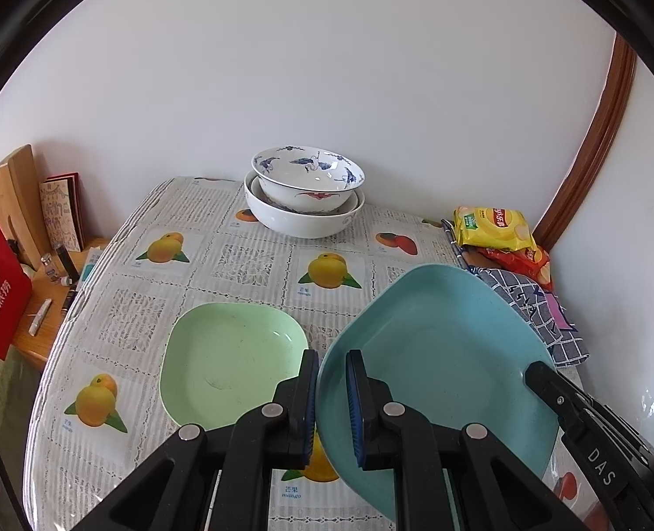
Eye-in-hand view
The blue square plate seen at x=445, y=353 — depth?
145 millimeters

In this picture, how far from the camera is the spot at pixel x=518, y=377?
135 millimeters

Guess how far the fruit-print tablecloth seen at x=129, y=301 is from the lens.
275 millimeters

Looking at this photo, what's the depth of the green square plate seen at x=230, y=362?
254 millimeters

